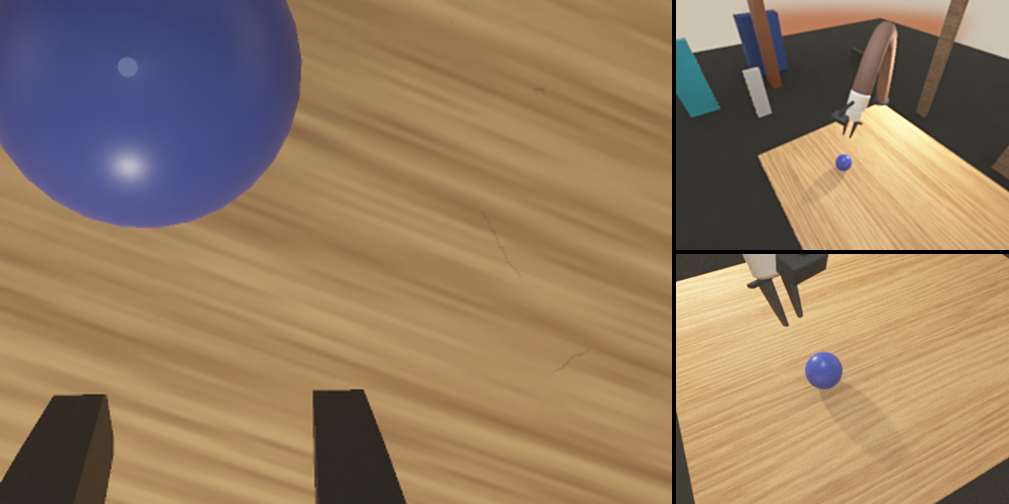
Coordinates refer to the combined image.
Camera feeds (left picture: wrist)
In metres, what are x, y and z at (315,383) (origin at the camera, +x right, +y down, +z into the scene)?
(-0.006, 0.037, 0.263)

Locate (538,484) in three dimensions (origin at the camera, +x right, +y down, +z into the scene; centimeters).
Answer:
(5.9, 6.9, 27.6)

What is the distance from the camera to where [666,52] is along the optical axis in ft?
0.845

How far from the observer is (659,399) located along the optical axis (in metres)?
0.276

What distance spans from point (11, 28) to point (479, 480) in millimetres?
179

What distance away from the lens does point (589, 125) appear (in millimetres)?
259

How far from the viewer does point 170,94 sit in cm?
17.6

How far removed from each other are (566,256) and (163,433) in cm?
12.3

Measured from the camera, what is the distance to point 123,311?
253 mm

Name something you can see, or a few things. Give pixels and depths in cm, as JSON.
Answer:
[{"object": "ball", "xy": [140, 87], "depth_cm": 17.4}]

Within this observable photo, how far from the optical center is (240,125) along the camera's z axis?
18.7 centimetres

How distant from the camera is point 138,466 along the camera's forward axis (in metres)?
0.261

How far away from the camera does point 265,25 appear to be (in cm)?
18.8

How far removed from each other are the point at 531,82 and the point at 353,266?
6.9 cm

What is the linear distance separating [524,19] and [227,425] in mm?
137
